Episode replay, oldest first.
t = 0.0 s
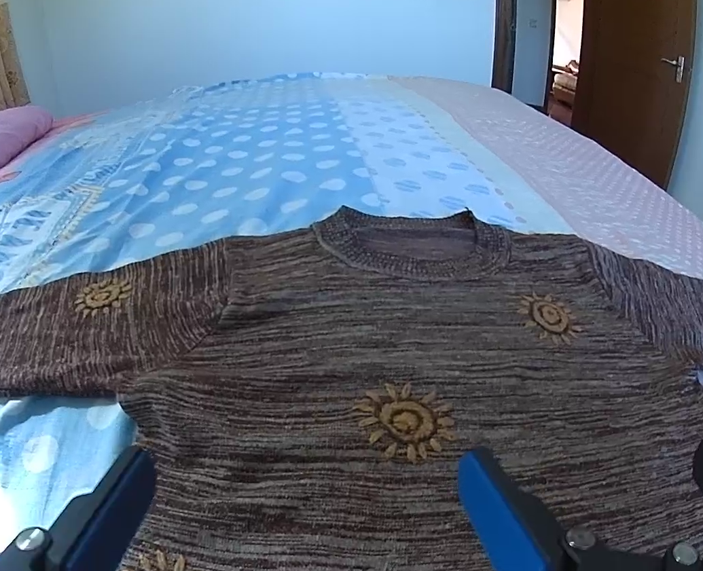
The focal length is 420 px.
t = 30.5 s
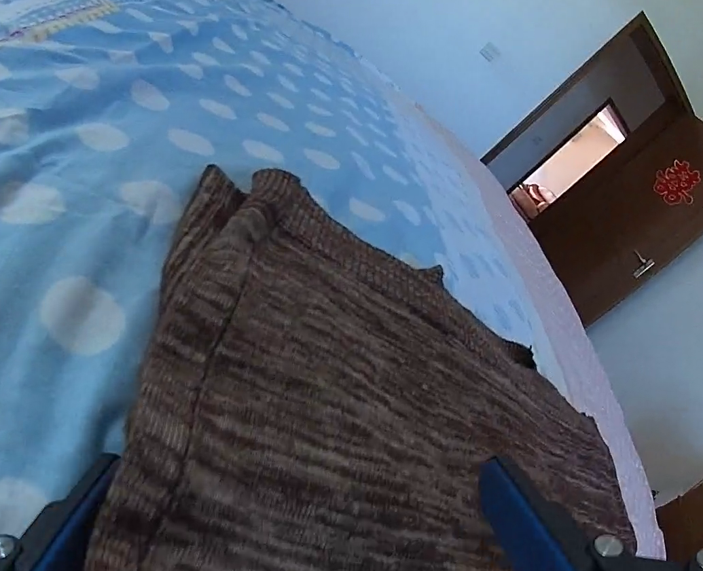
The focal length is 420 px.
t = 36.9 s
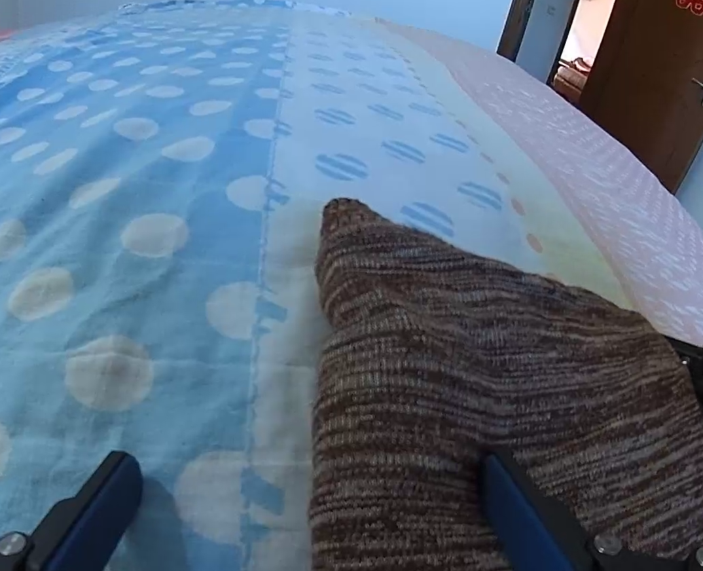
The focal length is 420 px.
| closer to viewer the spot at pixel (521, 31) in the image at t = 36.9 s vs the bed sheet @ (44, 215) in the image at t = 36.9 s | the bed sheet @ (44, 215) in the image at t = 36.9 s |
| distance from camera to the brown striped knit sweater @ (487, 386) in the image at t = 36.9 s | 113 mm |
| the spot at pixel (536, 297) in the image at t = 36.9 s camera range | 145 mm |
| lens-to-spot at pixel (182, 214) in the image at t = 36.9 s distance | 177 mm |
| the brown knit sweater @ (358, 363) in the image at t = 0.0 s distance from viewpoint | 248 mm |
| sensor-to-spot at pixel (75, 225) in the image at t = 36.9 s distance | 162 mm |
